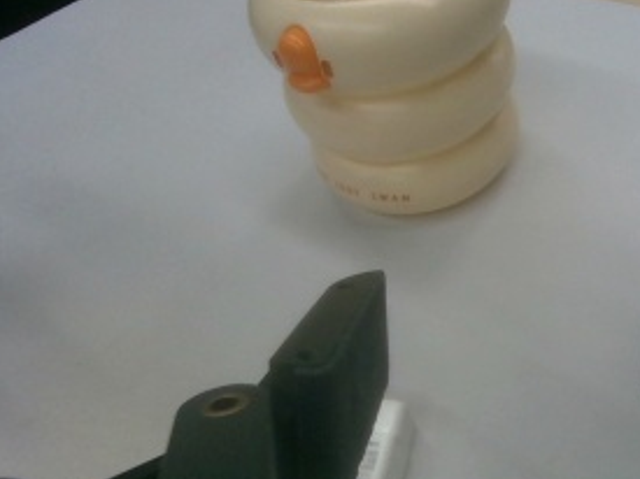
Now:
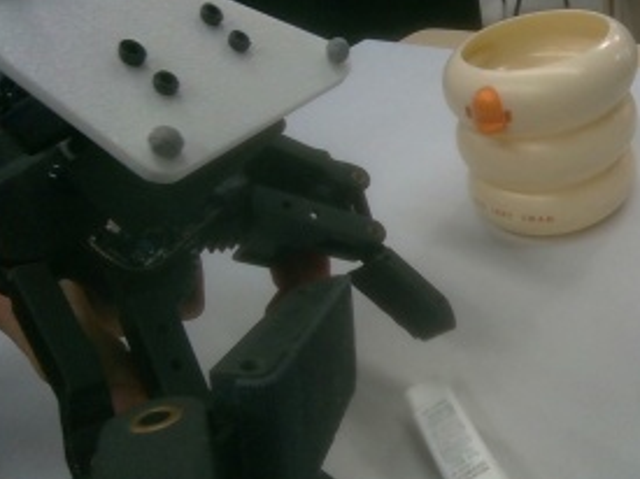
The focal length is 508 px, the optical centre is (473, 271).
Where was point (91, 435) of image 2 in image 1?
moved
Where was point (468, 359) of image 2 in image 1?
hidden
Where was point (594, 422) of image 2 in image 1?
[453, 473]
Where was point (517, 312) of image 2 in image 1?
hidden
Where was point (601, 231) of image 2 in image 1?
[479, 206]
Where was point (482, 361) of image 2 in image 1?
hidden
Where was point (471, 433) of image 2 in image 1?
out of view
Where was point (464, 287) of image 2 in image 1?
[307, 285]
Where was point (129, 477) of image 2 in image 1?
on the gripper
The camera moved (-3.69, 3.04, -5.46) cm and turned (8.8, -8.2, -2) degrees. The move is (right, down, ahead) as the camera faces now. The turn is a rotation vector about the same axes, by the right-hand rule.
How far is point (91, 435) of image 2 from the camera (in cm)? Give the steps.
Match in image 1: it moved, so can't triangulate
Depth by eye ≈ 12.3 cm
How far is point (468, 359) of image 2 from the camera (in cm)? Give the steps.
Match in image 1: hidden, so can't triangulate
Depth by eye ≈ 24.8 cm
